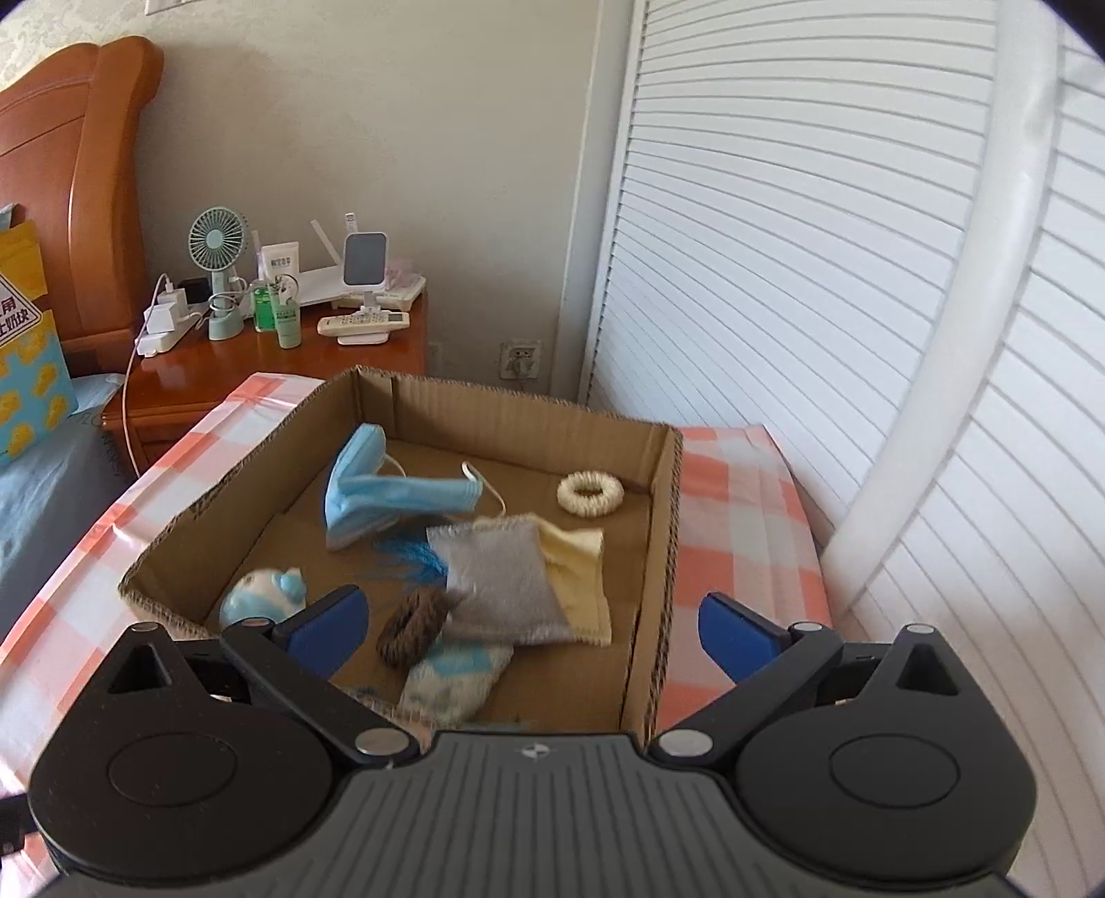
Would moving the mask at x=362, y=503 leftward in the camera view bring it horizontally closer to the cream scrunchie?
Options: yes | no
no
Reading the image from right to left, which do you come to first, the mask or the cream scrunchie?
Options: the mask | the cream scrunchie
the cream scrunchie
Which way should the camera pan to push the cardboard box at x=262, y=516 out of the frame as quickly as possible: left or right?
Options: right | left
right
